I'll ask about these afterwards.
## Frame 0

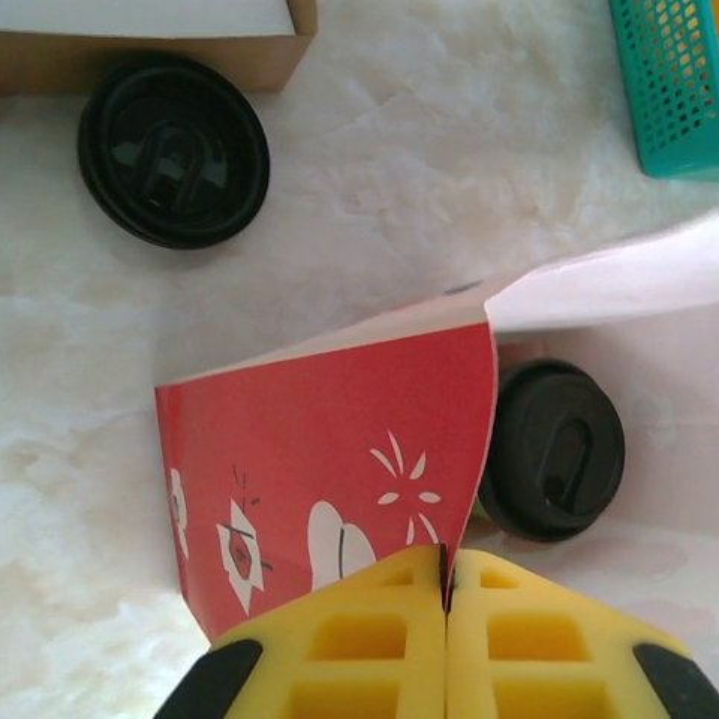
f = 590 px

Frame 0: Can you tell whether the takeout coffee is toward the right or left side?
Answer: Right
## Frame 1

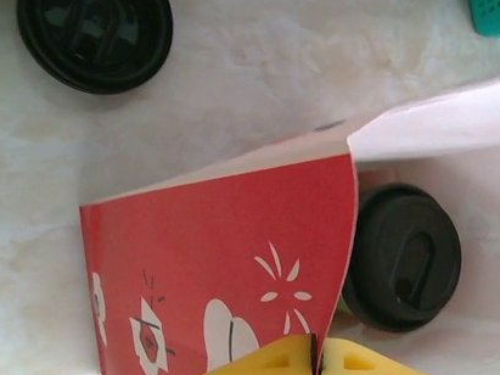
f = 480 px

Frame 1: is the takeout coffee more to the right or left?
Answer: Right
